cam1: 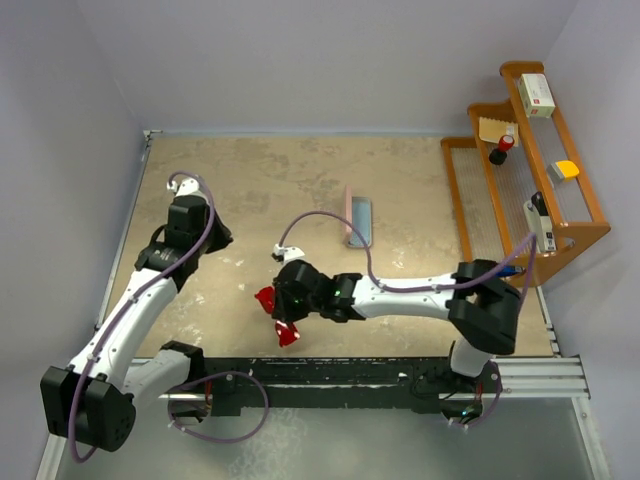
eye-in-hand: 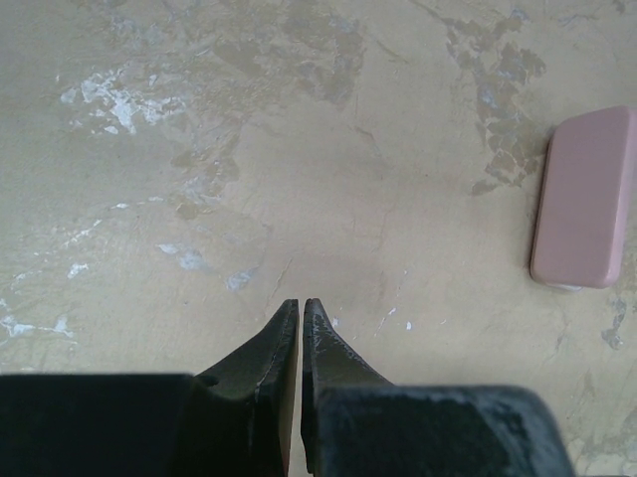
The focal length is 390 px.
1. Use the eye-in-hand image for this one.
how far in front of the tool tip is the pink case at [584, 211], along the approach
7 in.
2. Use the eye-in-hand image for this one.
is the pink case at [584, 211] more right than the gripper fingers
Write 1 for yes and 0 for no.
1
